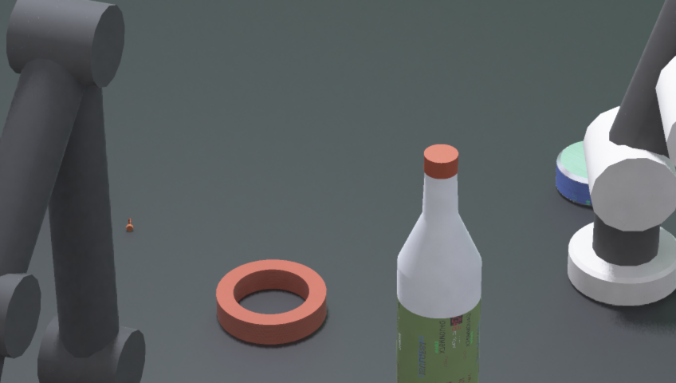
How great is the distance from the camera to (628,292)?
2.468m

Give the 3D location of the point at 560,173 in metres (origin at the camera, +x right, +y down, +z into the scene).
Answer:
(0.236, -0.019, 2.635)

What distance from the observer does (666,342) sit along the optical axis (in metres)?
2.433

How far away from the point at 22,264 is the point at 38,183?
0.220 ft

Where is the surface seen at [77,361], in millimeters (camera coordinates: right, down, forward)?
(-229, 149, 2184)

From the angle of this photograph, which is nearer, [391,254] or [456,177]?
[456,177]

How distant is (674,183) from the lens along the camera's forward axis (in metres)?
2.408

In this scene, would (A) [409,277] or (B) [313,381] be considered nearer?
(A) [409,277]

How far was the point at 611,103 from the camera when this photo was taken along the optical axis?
2802 millimetres

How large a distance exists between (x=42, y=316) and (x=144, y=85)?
17.57 inches

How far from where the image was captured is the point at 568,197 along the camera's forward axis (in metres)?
2.634

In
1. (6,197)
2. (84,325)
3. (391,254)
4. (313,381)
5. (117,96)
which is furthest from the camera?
(117,96)

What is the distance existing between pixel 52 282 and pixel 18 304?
20.99 inches

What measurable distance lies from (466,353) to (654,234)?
314mm

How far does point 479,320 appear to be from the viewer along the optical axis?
2256 mm

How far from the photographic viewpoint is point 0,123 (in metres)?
2.780

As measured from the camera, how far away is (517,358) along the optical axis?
2414 millimetres
